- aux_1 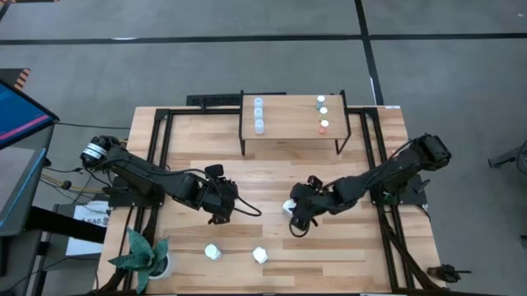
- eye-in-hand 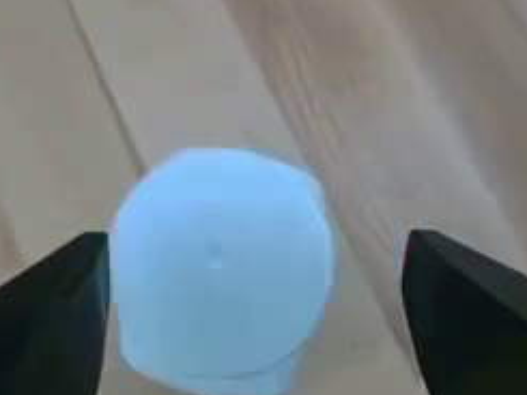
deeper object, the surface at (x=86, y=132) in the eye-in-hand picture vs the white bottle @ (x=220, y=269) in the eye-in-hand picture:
The surface at (x=86, y=132) in the eye-in-hand picture.
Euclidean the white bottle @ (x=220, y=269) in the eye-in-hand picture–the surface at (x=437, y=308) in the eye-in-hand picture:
0.037 m.
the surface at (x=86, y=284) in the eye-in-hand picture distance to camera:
0.086 m.
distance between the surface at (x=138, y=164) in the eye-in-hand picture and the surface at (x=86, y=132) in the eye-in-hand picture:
0.019 m.
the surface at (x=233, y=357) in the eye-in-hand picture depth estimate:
0.117 m.
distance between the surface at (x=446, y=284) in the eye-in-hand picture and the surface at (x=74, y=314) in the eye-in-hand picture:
0.048 m.
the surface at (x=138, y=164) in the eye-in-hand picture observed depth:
0.204 m.
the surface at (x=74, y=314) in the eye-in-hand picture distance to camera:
0.082 m.
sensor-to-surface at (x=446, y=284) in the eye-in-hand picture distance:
0.094 m.
